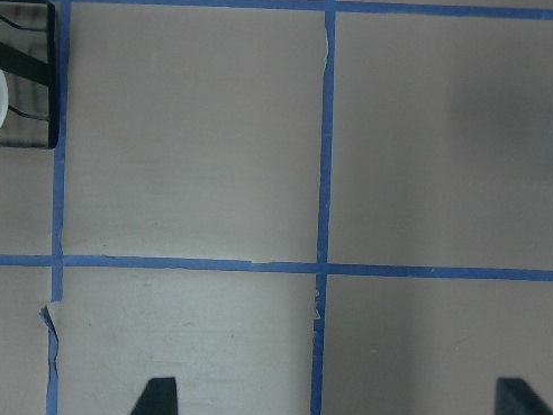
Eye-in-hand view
<question>Using depth, how far is point (x=183, y=287) from point (x=192, y=228)?</question>
<answer>I get 2.1 inches.</answer>
<question>In this image, is point (x=502, y=182) over 30 inches away from the camera? (Y/N)</question>
<answer>N</answer>
<question>From where this photo was taken, how far away is point (x=225, y=39)?</question>
<answer>Estimated at 18.7 inches.</answer>
<question>depth from camera for point (x=431, y=71)</question>
<answer>18.5 inches.</answer>
<question>What is the true 3D distance from point (x=225, y=39) to point (x=356, y=219)?</question>
<answer>They're about 8.0 inches apart.</answer>
<question>What is the true 3D distance from point (x=239, y=362) to point (x=431, y=71)?</question>
<answer>~12.5 inches</answer>
